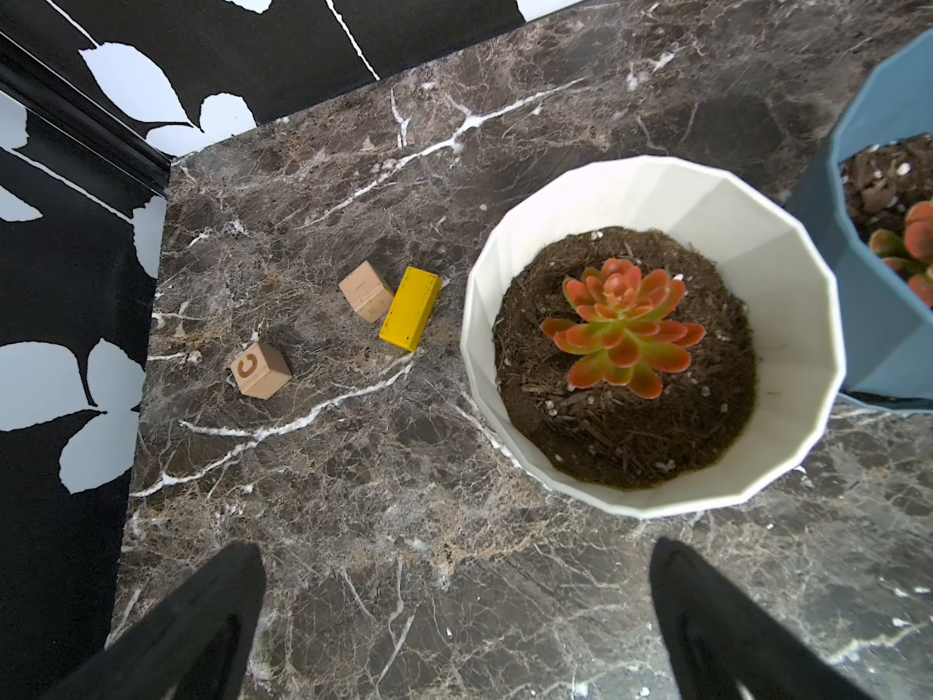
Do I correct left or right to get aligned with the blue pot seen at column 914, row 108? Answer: right
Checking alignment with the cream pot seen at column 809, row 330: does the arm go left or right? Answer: right
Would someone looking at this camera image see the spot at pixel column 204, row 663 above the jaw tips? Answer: no
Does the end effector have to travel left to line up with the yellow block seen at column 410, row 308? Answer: yes
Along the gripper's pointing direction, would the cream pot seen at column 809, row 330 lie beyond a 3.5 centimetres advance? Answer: yes
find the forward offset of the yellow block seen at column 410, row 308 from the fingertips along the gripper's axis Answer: 22.4 centimetres
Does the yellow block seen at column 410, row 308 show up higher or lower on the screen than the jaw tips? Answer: higher
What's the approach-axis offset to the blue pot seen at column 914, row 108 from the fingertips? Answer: 14.6 centimetres
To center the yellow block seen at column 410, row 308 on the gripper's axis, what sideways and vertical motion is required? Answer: 3.4 centimetres to the left; 3.8 centimetres down
